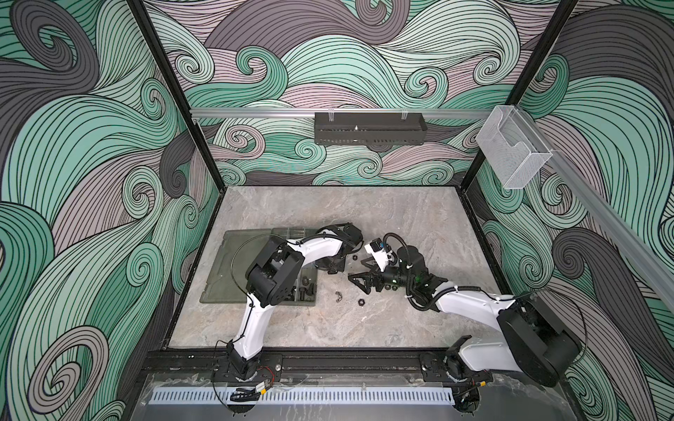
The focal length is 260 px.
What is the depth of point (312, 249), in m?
0.602
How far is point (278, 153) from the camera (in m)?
1.149
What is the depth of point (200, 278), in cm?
93.2
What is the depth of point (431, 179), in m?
1.256
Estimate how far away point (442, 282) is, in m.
0.643
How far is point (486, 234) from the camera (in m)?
1.110
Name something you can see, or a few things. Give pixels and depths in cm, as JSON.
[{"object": "white slotted cable duct", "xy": [268, 396], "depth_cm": 71.0}]
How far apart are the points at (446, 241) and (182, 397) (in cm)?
101.9
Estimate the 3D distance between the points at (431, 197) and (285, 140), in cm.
71.4
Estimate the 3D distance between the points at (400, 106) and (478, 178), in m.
0.522
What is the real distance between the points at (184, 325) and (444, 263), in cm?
93.9
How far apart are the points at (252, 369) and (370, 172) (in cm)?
90.4
